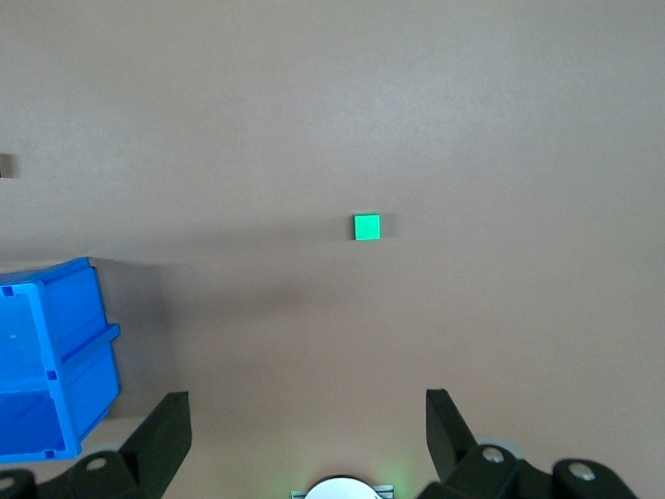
<question>For a grab at the centre of this view, which way would the grab be too far relative to the empty blue bin located at x=83, y=332, left or right?</question>
<answer>right</answer>
<question>If the image is split into two equal columns numbered 0 and 1 from the left, which holds the empty blue bin located at x=83, y=332, column 0 or column 1?</question>
<answer>column 0</answer>
